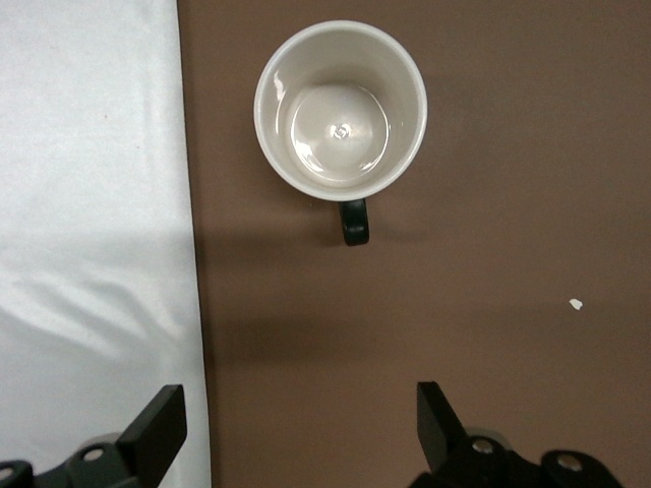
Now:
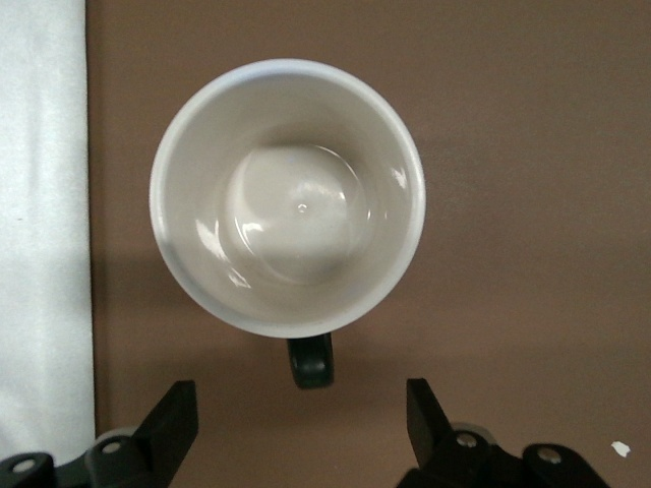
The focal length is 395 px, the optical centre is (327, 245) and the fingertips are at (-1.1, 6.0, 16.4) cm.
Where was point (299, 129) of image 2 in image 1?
[340, 71]
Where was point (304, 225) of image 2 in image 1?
[342, 143]
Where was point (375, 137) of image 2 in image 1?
[395, 72]
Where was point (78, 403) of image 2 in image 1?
[187, 274]
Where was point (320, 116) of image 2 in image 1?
[357, 61]
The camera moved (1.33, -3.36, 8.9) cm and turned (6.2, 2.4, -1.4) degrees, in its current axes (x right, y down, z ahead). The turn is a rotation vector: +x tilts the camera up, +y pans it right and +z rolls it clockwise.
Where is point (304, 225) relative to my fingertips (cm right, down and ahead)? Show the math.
In image 1: (342, 143)
Lens distortion: small
Corrected for the turn = (342, 143) rotated by (-6.2, -2.4, 1.4) degrees = (327, 188)
Shift in y = 188 − 225 = -37 px
Pixels from centre = 188 − 245 = -57 px
Depth = (focal length × move down − pixels from centre × move ahead) ÷ shift = (395 × (-3.36) − (-57) × 8.9) ÷ (-37) = (-1327.2 − (-507.3)) ÷ (-37) = -819.9 ÷ (-37) = 22.2 cm
Right of the camera = (x − centre x) × depth ÷ focal length = (304 − 327) × 22.2 ÷ 395 = -1.3 cm
Down from the camera = (y − centre y) × depth ÷ focal length = (225 − 245) × 22.2 ÷ 395 = -1.1 cm
From the fingertips = (right, down, depth) − fingertips = (-1.3, -1.1, 22.2) − (-1.1, 6.0, 16.4) = (-0.2, -7.1, 5.8) cm
Between the fingers? no
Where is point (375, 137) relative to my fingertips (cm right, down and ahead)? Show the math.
In image 1: (395, 72)
Lens distortion: small, but there's too little parallax to triangulate reliably
Depth by eye ≈ 15.2 cm
Right of the camera = (x − centre x) × depth ÷ focal length = (375 − 327) × 15.2 ÷ 395 = 1.8 cm
Down from the camera = (y − centre y) × depth ÷ focal length = (137 − 245) × 15.2 ÷ 395 = -4.2 cm
From the fingertips = (right, down, depth) − fingertips = (1.8, -4.2, 15.2) − (-1.1, 6.0, 16.4) = (2.9, -10.2, -1.2) cm
Between the fingers? no
